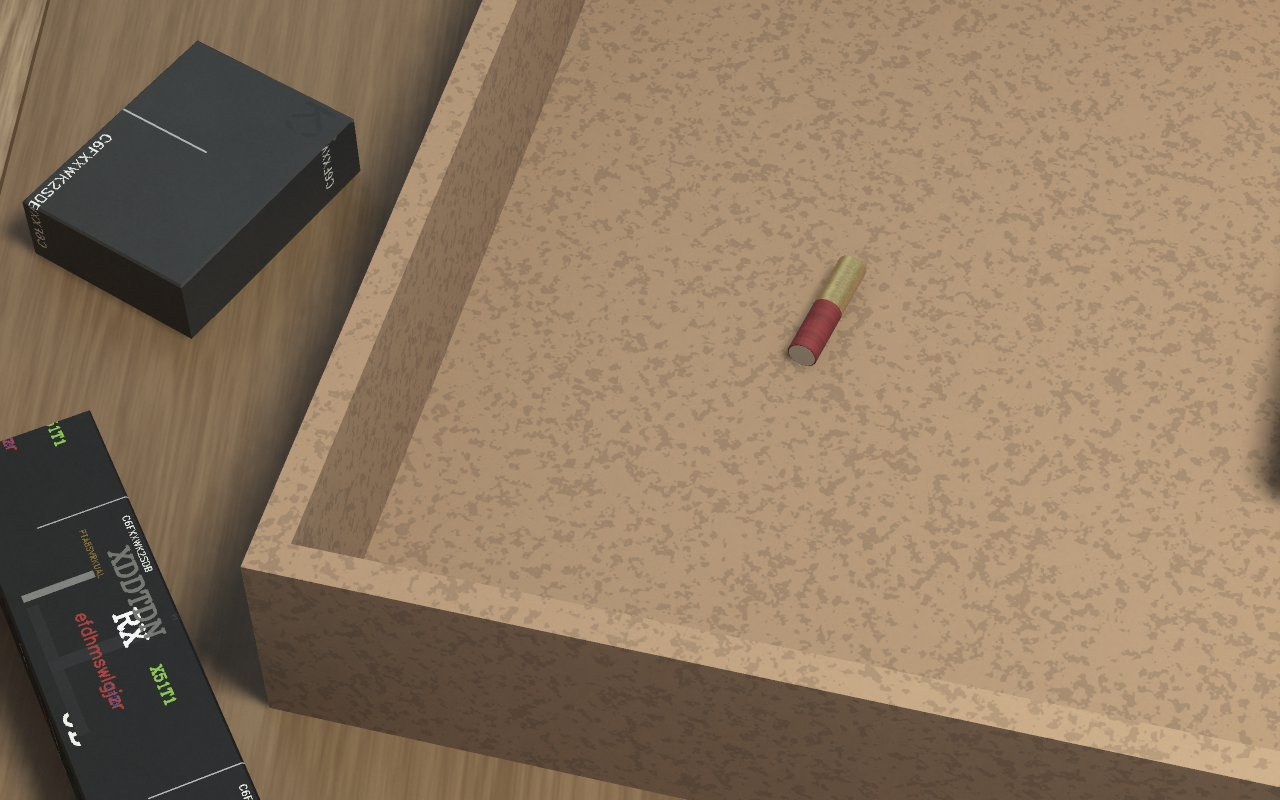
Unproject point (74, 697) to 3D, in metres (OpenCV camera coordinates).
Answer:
(-0.168, 0.088, 0.912)

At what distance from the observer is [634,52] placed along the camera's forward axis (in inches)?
44.41

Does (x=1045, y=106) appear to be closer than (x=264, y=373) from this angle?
No

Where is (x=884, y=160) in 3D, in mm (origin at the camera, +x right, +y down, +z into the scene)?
(87, -85, 1092)

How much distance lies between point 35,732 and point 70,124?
262mm

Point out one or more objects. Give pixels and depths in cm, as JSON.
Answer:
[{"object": "box", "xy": [193, 188], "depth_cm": 105.5}]

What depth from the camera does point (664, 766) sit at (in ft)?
3.02

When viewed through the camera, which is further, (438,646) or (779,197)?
(779,197)

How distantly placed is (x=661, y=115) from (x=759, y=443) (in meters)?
0.15

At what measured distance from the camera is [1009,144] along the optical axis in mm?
1095

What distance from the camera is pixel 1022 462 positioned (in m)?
1.01

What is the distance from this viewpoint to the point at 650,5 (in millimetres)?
1143

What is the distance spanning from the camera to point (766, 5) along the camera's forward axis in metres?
1.14

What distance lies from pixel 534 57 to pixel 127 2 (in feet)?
0.57

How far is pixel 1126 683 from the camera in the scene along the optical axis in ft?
3.12

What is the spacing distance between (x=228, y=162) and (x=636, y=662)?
0.28 meters

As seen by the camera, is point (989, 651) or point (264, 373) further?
point (264, 373)

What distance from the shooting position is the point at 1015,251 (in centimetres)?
106.3
